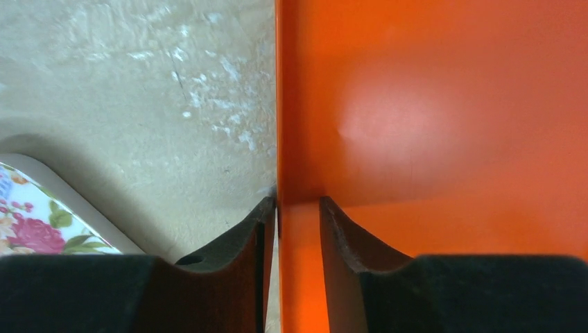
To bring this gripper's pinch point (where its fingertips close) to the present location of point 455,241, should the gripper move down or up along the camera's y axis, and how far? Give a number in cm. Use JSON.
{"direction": "down", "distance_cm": 2.2}

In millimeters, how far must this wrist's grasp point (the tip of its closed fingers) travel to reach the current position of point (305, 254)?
34

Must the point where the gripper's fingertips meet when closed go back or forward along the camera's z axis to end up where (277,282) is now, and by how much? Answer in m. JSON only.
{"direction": "forward", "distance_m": 0.024}

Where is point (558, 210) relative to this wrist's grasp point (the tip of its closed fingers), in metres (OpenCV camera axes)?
(0.134, 0.005, 0.002)

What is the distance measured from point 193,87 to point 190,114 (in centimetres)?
1.2

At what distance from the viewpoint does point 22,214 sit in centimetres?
14.7

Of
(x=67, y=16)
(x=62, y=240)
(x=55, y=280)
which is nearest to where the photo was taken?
(x=55, y=280)

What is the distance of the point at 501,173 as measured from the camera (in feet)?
0.463

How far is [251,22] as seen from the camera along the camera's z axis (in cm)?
11.2

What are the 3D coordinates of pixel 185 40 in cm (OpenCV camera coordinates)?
(-4.4, -5.0, 11.4)

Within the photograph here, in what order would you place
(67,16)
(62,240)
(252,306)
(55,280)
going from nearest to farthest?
(55,280) < (252,306) < (67,16) < (62,240)

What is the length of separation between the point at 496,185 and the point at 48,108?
0.671ft

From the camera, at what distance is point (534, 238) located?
0.528 feet

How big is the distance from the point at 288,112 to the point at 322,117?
0.014 metres

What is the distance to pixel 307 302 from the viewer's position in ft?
0.603

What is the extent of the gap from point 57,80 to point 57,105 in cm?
1.1

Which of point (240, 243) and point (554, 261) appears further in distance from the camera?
point (240, 243)

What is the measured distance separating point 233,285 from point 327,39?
0.309ft

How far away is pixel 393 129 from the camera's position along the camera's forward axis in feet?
0.429

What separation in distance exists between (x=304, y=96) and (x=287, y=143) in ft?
0.072

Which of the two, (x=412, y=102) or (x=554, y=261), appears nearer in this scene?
(x=554, y=261)

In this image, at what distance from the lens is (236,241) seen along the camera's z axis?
0.088 m

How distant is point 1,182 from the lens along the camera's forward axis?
13.8 centimetres

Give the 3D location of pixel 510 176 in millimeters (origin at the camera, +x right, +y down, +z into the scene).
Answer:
(100, 2, 142)

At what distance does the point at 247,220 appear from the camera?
107mm

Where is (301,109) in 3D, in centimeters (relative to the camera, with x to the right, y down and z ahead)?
(0.1, -2.6, 12.7)

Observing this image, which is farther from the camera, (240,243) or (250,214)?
(250,214)
